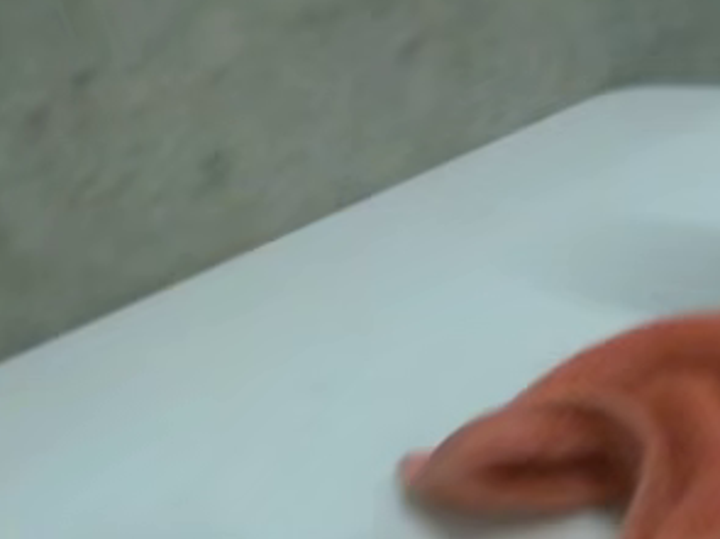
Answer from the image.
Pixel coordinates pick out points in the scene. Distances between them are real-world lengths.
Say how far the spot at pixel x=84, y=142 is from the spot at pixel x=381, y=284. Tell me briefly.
Roughly 0.239 m in a straight line.
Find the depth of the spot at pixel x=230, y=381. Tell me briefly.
It's about 0.532 m away.
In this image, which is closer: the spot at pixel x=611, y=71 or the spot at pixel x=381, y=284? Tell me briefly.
The spot at pixel x=381, y=284 is the nearer one.
